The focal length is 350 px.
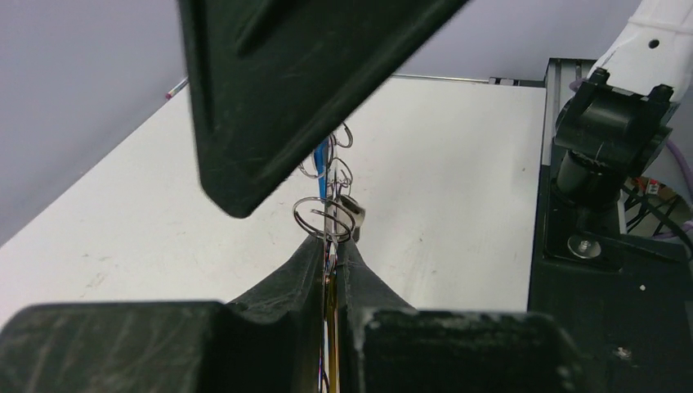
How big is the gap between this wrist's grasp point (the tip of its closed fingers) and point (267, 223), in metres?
0.332

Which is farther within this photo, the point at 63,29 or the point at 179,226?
the point at 63,29

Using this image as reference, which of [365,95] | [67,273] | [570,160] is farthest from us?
[67,273]

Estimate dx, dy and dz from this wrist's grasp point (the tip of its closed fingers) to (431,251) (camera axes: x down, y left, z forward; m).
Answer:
(0.040, -0.104, 0.250)

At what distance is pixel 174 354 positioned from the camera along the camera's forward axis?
31 mm

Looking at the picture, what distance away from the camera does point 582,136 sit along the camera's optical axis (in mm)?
324

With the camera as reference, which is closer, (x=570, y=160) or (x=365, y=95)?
(x=365, y=95)

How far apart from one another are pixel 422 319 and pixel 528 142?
1.734ft

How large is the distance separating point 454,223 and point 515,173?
116 mm

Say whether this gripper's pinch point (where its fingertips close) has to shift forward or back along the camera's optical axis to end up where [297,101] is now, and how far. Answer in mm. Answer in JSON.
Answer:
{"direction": "back", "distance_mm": 80}

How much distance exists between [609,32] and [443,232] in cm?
43.7

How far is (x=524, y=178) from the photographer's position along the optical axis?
0.450 meters

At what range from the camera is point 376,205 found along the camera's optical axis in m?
0.457

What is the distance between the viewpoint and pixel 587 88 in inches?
12.28

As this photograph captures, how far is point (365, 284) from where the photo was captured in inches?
3.55

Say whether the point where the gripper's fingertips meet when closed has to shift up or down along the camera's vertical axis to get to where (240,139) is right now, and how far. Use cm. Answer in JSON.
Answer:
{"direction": "up", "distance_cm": 3.0}

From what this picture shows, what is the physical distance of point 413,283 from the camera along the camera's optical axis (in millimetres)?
377

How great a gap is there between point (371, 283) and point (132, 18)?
0.800m

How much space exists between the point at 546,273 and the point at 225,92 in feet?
1.250

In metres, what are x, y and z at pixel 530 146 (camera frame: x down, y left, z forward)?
(-0.075, -0.257, 0.484)

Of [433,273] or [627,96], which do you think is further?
[433,273]

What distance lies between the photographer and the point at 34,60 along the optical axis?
54.5 cm

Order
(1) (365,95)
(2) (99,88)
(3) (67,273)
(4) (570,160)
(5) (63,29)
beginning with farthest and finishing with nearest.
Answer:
(2) (99,88)
(5) (63,29)
(3) (67,273)
(4) (570,160)
(1) (365,95)

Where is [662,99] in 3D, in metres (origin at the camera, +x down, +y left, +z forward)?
(-0.082, -0.256, 0.282)

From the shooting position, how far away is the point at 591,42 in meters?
0.559

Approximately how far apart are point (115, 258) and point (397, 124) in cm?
44.6

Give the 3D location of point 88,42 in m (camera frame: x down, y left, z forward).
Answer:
(-0.274, 0.445, 0.608)
